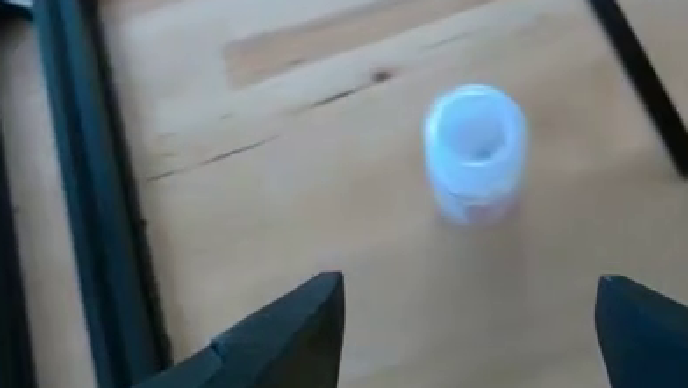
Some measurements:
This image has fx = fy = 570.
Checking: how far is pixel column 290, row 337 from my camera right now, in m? About 0.077 m
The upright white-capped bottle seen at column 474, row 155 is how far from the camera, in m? About 0.195 m
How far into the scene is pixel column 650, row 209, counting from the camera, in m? About 0.210 m
